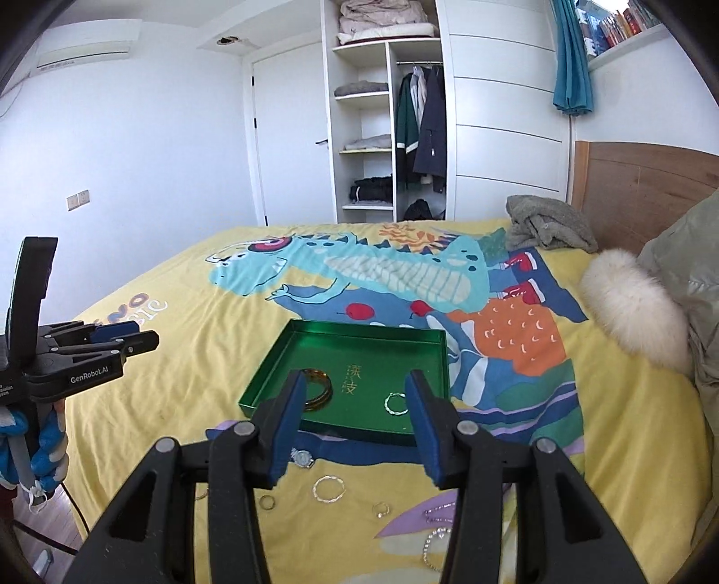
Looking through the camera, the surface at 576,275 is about 51.2 centimetres away.
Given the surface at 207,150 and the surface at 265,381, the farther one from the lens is the surface at 207,150.
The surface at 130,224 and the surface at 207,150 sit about 94.0 centimetres from each other.
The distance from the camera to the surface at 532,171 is 117.6 centimetres.
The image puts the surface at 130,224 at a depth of 138.3 centimetres.
